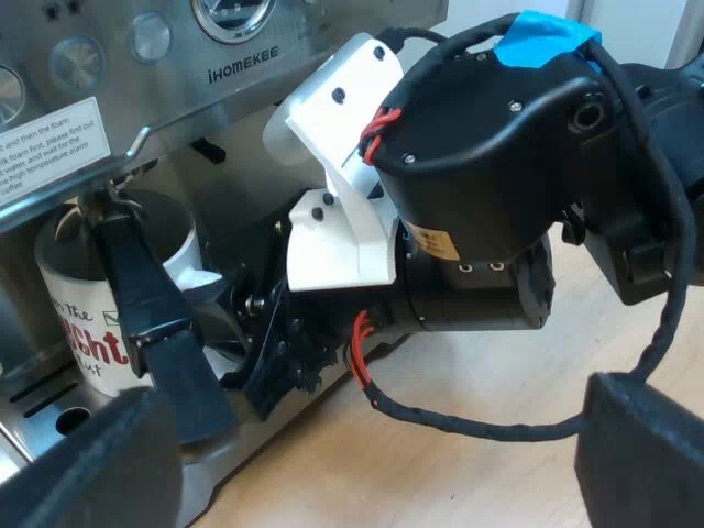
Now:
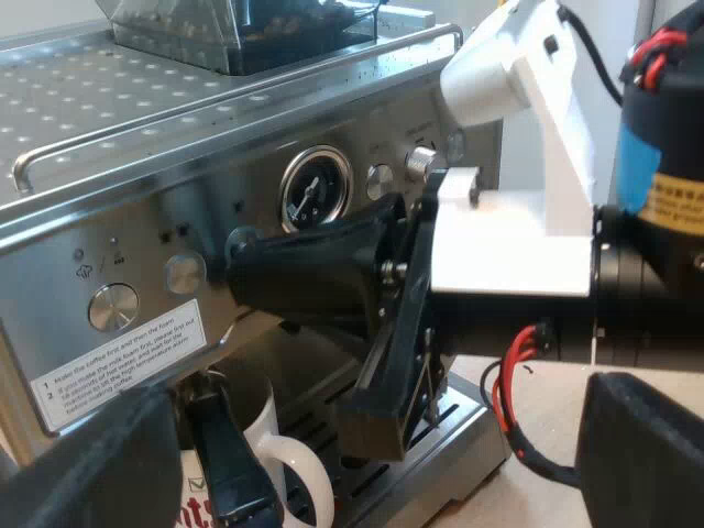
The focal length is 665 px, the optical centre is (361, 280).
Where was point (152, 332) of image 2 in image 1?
[43, 132]
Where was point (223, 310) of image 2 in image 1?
[129, 116]
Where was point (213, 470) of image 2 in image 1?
[124, 292]
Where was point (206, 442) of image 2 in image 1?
[116, 267]
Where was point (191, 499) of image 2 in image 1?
[108, 334]
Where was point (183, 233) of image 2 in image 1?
[74, 11]
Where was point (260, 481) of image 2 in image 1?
[177, 303]
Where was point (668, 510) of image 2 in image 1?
on the gripper
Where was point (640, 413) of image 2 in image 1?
on the gripper
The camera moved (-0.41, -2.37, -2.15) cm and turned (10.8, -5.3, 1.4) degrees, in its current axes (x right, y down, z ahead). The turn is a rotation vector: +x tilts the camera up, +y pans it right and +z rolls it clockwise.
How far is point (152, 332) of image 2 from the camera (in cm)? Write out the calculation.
In image 1: (43, 132)
Lens distortion: small
Corrected for the turn = (43, 132) rotated by (-10.8, 5.3, -1.4) degrees = (120, 269)
Parallax in y = 269 − 332 = -63 px
Pixels from centre = 269 − 280 = -11 px
Depth = (focal length × move down − pixels from centre × move ahead) / parallax = (665 × (-2.37) − (-11) × (-2.15)) / (-63) = (-1576.05 − 23.65) / (-63) = -1599.7 / (-63) = 25.4 cm
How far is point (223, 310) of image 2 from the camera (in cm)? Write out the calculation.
In image 1: (129, 116)
Lens distortion: small
Corrected for the turn = (129, 116) rotated by (-10.8, 5.3, -1.4) degrees = (199, 252)
Parallax in y = 252 − 310 = -58 px
Pixels from centre = 252 − 280 = -28 px
Depth = (focal length × move down − pixels from centre × move ahead) / parallax = (665 × (-2.37) − (-28) × (-2.15)) / (-58) = (-1576.05 − 60.2) / (-58) = -1636.25 / (-58) = 28.2 cm
